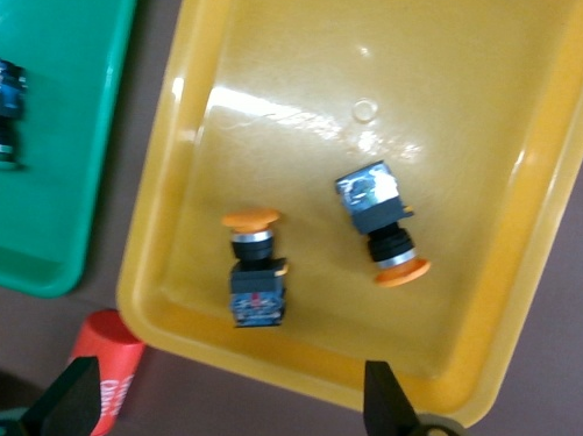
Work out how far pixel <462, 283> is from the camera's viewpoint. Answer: approx. 12.7 inches
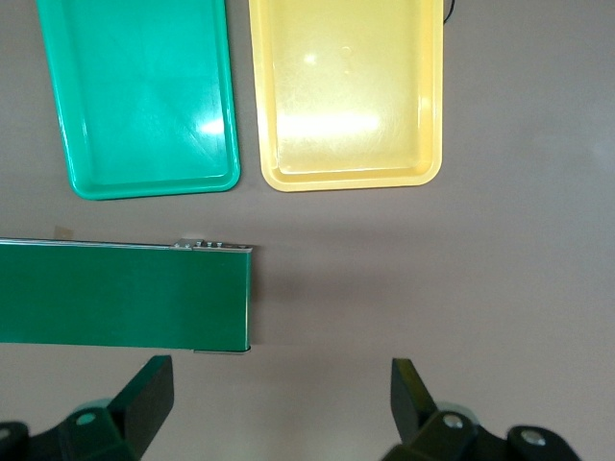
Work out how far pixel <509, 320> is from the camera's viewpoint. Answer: approx. 24.3 inches
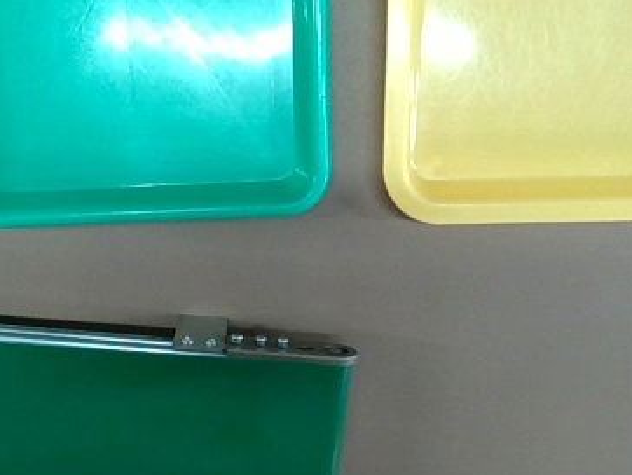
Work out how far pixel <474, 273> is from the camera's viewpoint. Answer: approx. 19.0 inches
